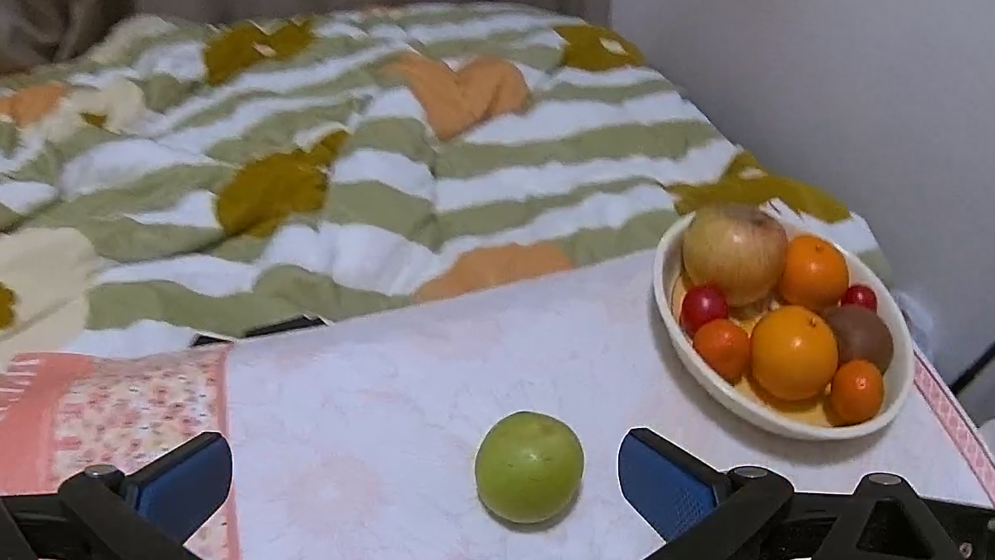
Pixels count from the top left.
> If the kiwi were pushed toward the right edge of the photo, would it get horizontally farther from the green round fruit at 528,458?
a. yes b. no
a
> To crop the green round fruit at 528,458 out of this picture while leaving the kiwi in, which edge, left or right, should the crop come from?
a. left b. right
a
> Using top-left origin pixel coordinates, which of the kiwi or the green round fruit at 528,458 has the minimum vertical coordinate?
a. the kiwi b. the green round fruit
a
